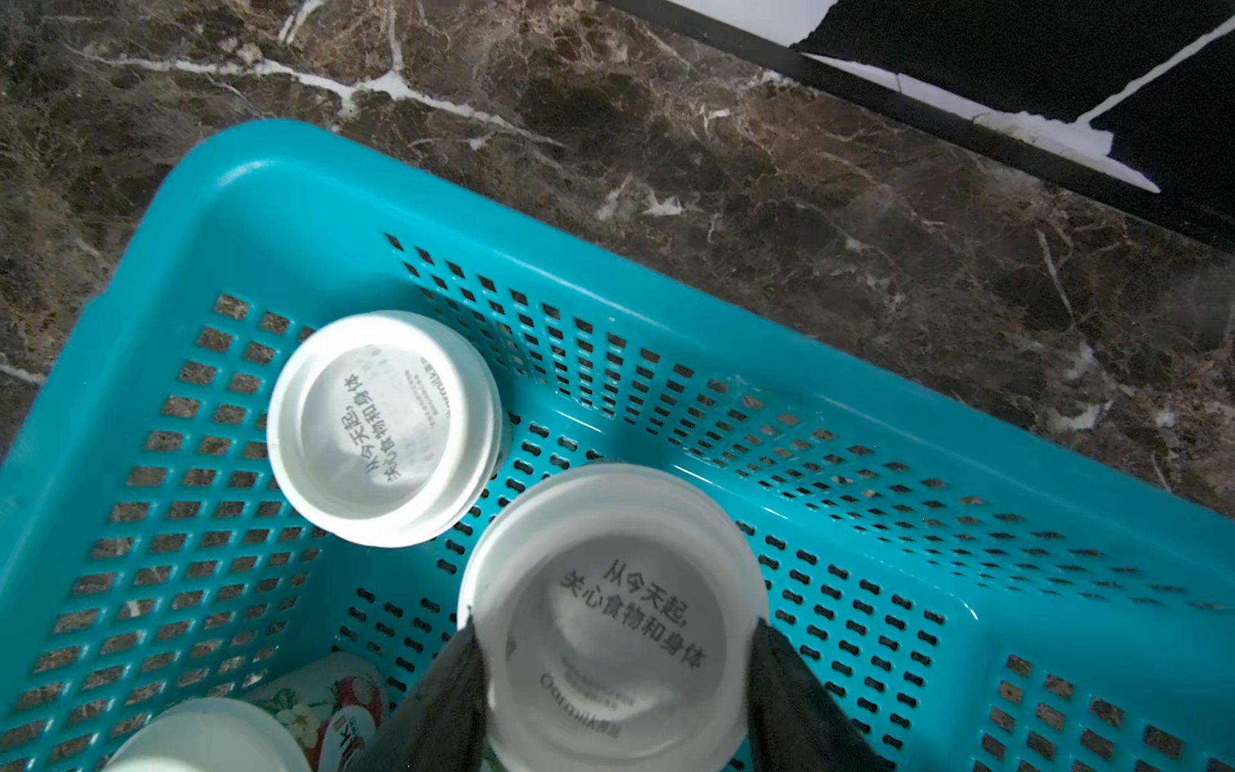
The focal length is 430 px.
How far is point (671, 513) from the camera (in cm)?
9.1
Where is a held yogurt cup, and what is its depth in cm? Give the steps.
Location: (602, 535)
Edges: (458, 617), (763, 617)
Size in the image = 763 - 458 = 305 px
Physical size: about 6.6 cm
Distance from the camera = focal length * physical size / size in the image = 430 * 6.6 / 305 = 9.3 cm
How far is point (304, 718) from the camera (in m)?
0.158
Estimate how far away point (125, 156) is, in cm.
23.7
